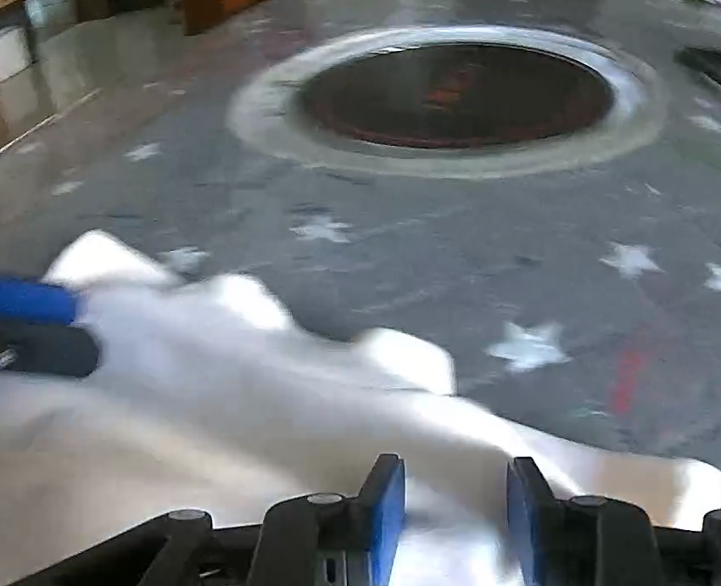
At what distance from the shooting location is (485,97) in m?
0.419

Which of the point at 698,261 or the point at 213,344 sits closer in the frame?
the point at 213,344

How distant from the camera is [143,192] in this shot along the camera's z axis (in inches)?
14.04

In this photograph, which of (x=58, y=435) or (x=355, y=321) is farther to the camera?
(x=355, y=321)

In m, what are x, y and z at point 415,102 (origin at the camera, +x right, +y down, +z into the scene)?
(0.035, -0.132, 0.421)

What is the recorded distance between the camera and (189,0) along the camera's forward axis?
10.311 feet

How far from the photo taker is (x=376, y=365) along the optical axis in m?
0.190

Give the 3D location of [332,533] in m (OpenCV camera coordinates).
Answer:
(-0.005, 0.037, 0.092)

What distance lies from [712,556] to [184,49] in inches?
25.89

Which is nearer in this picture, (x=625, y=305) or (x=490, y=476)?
(x=490, y=476)

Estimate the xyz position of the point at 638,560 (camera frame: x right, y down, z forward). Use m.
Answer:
(0.034, 0.034, 0.069)

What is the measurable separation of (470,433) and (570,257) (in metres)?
0.133

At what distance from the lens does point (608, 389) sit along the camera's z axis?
200 millimetres

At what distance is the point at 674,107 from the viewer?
14.95 inches

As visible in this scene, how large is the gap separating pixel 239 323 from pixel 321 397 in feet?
0.189

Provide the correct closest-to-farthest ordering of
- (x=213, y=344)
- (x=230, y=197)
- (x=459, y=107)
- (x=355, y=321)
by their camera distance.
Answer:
(x=213, y=344)
(x=355, y=321)
(x=230, y=197)
(x=459, y=107)

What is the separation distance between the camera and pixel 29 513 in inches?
5.87

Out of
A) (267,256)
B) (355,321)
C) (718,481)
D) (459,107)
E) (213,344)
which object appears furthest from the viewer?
(459,107)

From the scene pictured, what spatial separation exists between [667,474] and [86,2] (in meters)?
5.074

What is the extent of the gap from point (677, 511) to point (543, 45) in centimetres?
47.0

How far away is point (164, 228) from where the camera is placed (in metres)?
0.319

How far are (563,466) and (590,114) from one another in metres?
0.304

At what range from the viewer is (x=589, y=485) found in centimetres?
14.2
